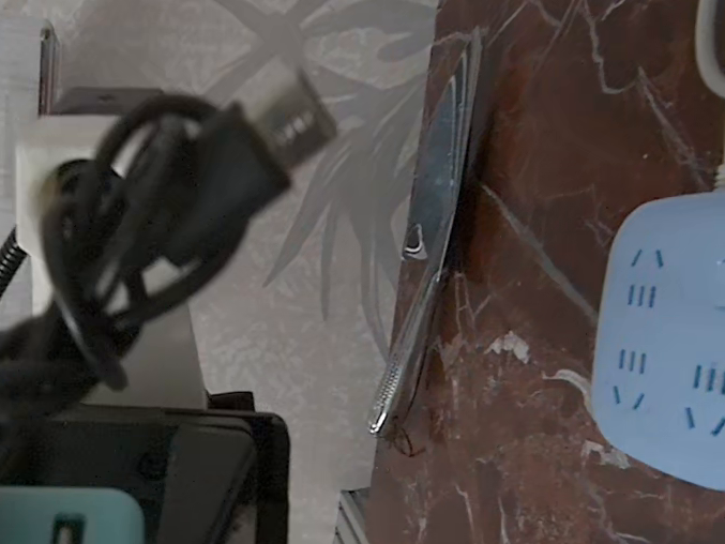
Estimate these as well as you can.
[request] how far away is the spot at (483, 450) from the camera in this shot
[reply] 51.2 cm.
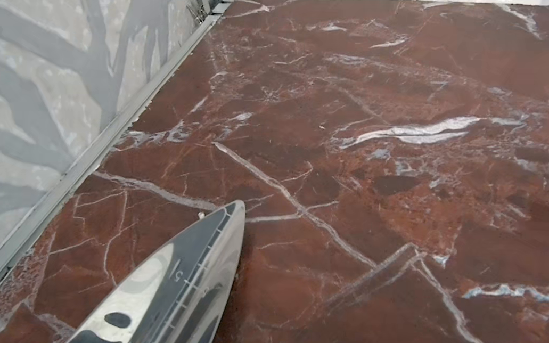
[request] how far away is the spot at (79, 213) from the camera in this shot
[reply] 23.6 cm.
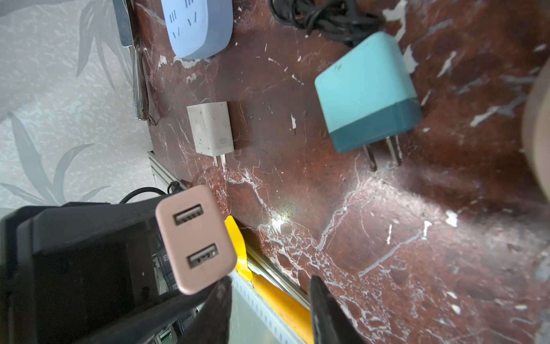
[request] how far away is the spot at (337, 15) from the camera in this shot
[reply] 10.1 cm.
